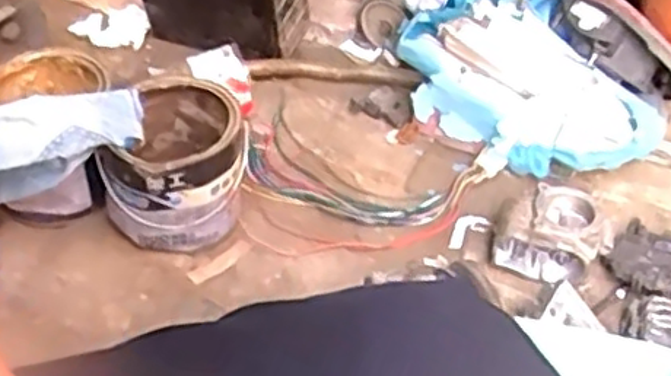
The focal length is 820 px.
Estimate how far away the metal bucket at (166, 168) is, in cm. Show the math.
Edge pixels: (171, 75), (171, 252)
Real span ≈ 21.0 cm
Span in pixels = 252 - 75 = 177 px
Depth = focal length · real span / span in pixels = 820 · 21.0 / 177 = 97.3 cm
